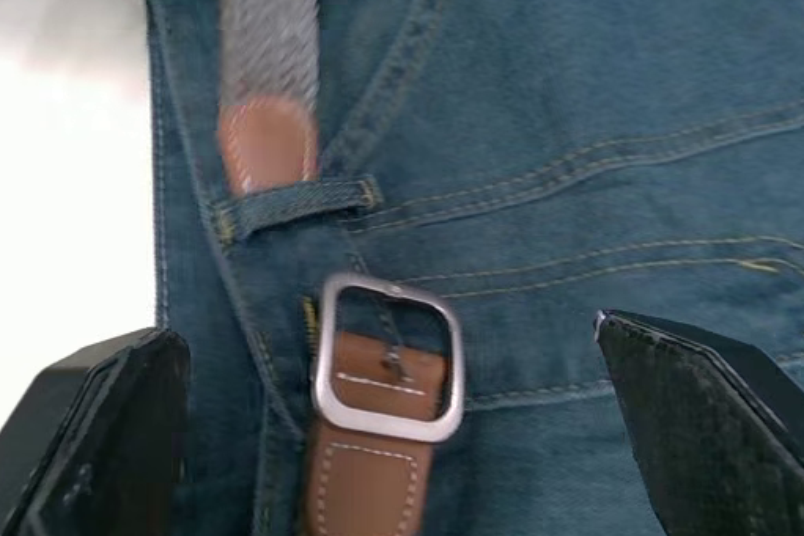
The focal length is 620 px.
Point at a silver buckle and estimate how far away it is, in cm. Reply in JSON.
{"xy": [350, 417], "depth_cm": 13.1}
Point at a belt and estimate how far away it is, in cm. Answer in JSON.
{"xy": [387, 400], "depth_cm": 13.4}
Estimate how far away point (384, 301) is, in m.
0.149
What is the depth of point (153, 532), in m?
0.077
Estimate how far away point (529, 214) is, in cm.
18.6
